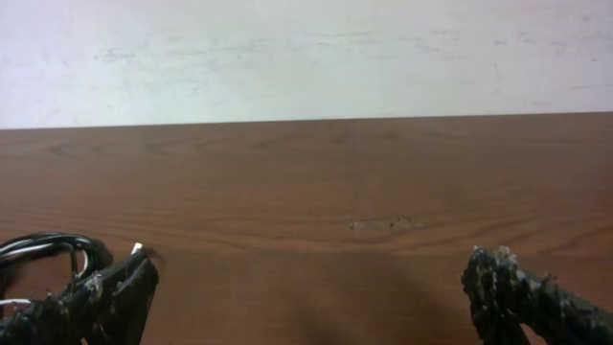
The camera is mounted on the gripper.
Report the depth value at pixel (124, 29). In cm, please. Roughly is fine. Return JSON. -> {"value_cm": 56}
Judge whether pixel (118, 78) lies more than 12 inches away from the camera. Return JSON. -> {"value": true}
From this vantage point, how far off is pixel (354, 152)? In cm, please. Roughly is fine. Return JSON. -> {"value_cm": 50}
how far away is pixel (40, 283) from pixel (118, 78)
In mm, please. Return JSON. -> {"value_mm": 428}
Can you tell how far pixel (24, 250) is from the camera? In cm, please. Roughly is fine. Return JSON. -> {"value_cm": 33}
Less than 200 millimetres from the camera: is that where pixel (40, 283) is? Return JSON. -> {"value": false}
